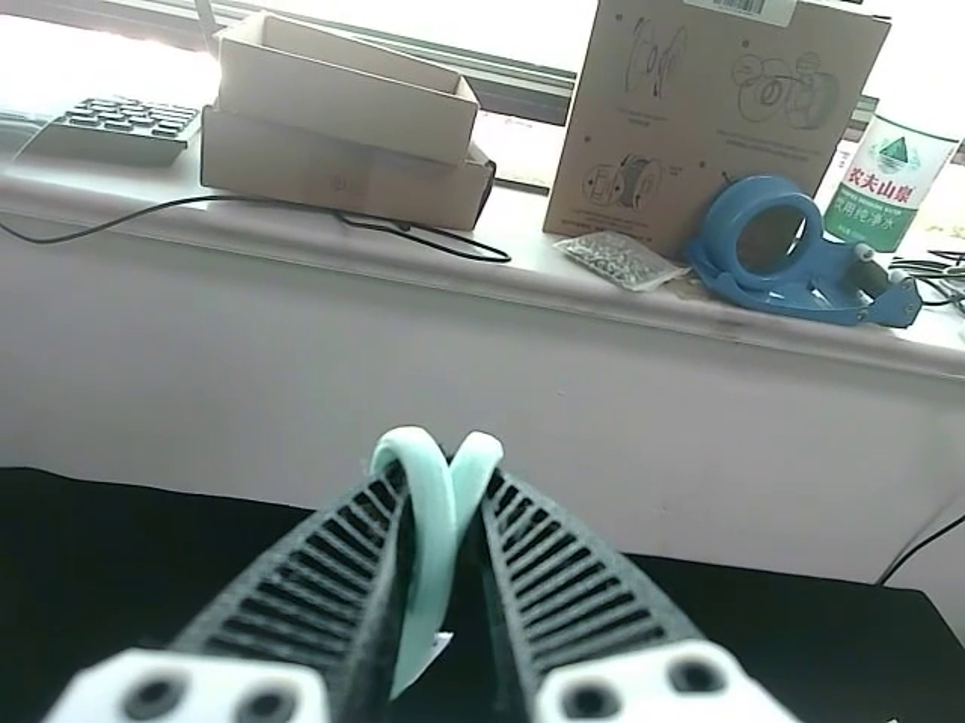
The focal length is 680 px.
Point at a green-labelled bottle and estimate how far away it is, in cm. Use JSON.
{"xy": [890, 173], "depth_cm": 54.0}
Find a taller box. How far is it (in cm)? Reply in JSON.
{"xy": [709, 113], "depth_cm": 48.2}
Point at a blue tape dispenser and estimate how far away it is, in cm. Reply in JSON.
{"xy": [783, 247], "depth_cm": 52.6}
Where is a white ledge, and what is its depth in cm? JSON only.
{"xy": [453, 270], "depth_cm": 46.0}
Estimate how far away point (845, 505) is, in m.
0.596
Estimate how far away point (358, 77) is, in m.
0.418
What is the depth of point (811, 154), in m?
0.497
